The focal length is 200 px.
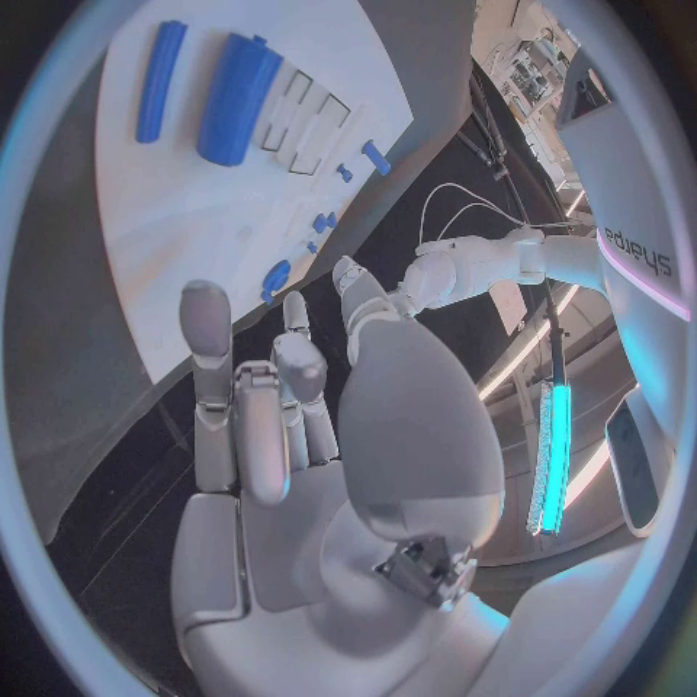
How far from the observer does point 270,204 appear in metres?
0.188

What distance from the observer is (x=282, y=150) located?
12.6cm

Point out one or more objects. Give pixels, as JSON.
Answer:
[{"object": "rod", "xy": [161, 80]}, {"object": "cylinder", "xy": [238, 99]}]

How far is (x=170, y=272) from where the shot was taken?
0.134 metres

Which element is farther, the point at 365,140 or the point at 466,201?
the point at 466,201

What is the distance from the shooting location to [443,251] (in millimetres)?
352

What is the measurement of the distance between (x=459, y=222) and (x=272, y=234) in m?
0.763

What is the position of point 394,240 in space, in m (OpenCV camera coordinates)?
(0.222, -0.361, 0.758)

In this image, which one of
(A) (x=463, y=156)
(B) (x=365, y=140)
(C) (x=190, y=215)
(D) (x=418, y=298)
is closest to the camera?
(C) (x=190, y=215)

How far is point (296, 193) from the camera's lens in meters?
0.209

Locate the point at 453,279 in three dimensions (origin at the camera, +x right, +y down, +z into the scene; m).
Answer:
(0.222, -0.108, 0.340)

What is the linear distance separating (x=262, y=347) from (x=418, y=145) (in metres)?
0.920

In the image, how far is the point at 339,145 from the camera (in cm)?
18.1

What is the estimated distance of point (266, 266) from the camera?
294mm

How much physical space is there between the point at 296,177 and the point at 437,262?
27.7 cm

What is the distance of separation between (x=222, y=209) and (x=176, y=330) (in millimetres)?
143

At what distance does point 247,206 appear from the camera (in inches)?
6.44

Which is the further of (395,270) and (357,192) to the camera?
(395,270)
